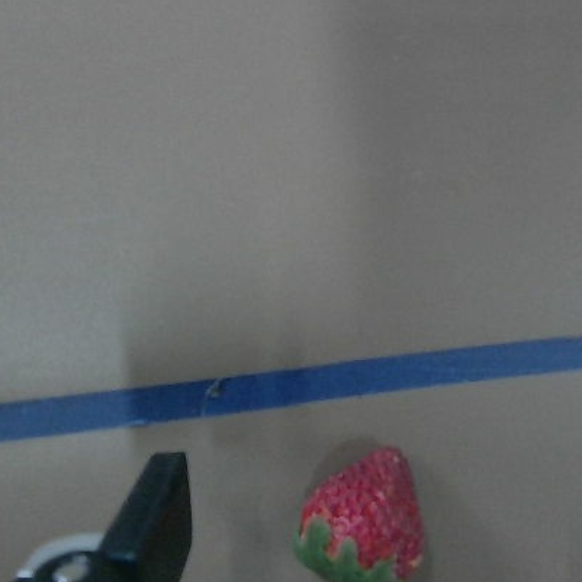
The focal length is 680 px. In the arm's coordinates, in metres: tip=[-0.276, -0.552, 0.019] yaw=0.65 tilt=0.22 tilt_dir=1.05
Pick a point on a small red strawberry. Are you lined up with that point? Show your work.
Small red strawberry: at (362, 520)
Spot straight below the gripper: (373, 445)
Gap right in the image ≈ -0.007 m
Gap up in the image ≈ -0.011 m
Image right, in the arm's axes = (cos(yaw), sin(yaw)) = (cos(0.65), sin(0.65)) = (0.796, 0.605)
Image up, in the arm's axes = (-sin(yaw), cos(yaw)) = (-0.605, 0.796)
Move = gap right · image right + gap up · image up = -0.007 · (0.796, 0.605) + (-0.011) · (-0.605, 0.796) = (0.001, -0.013) m
New position = tip + move = (-0.276, -0.552) + (0.001, -0.013) = (-0.275, -0.565) m
Distance to move = √(0.001² + (-0.013)²) = 0.013 m
Lined up (within 0.02 m)? 0.013 < 0.02, so yes
